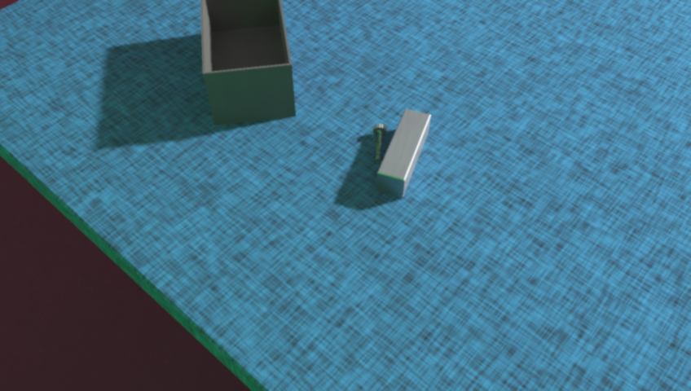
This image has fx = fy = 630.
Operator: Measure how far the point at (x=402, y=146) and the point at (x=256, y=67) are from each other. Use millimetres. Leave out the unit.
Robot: 137
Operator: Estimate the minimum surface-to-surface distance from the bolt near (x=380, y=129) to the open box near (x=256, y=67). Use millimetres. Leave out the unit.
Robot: 72
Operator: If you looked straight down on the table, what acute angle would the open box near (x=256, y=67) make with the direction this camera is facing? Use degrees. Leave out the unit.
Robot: 9
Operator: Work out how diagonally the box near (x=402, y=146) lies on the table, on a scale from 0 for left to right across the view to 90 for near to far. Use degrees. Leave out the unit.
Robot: 70
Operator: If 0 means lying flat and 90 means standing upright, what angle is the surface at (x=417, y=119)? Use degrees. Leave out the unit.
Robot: 0
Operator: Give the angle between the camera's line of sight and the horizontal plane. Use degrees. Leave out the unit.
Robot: 51
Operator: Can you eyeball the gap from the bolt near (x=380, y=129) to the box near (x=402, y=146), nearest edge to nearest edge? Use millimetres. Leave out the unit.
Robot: 6
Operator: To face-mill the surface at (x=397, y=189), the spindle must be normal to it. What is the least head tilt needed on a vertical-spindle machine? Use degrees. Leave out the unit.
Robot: 90
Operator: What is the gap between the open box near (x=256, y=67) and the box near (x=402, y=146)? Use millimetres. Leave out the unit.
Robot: 95
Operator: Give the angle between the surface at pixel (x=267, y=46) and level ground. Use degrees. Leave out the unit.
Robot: 0
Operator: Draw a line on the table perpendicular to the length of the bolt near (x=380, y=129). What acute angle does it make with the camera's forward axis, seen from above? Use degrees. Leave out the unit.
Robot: 84
